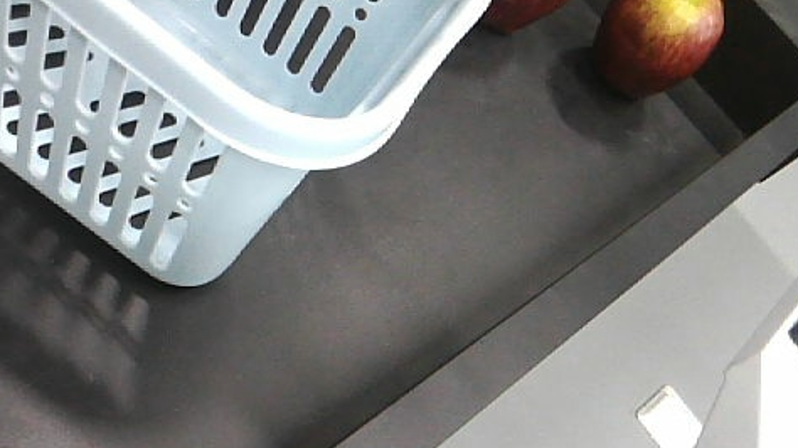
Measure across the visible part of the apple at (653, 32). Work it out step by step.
Actual size ≈ 7.3 cm
Endpoints: (610, 3), (701, 64)
Size in the image = √((701 − 610)² + (64 − 3)²) = 110 px
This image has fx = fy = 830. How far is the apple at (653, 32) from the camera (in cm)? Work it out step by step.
Depth = focal length × actual size ÷ size in the image = 830 × 7.3 ÷ 110 = 55.1 cm
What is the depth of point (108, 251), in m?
0.39
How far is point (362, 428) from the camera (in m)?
0.33
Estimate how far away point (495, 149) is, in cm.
53.6
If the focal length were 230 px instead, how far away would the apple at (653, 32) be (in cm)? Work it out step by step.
Depth = focal length × actual size ÷ size in the image = 230 × 7.3 ÷ 110 = 15.3 cm
